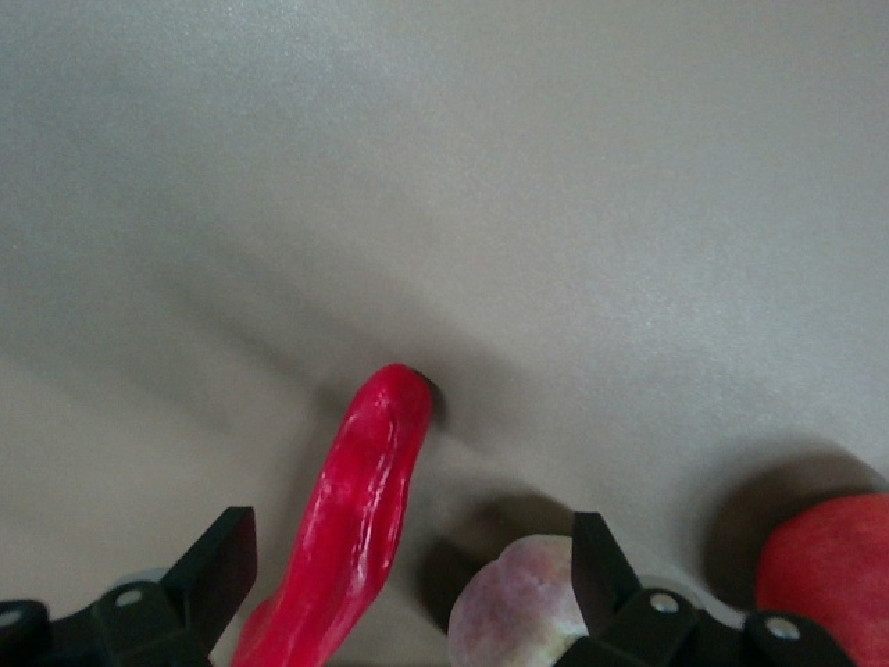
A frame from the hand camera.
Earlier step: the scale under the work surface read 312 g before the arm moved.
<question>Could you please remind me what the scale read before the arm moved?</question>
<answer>The scale read 312 g.</answer>
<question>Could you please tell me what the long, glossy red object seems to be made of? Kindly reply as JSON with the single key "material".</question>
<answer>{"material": "plastic"}</answer>
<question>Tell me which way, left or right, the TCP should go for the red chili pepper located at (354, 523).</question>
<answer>left</answer>
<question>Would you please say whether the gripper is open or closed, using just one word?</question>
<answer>Open</answer>
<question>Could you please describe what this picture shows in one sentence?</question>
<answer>Two black gripper jaws reach in at the bottom of the view over a plain greyish surface, with a glossy red pepper-shaped object and a pale pinkish rounded object near them and a rounded red object at the right edge.</answer>
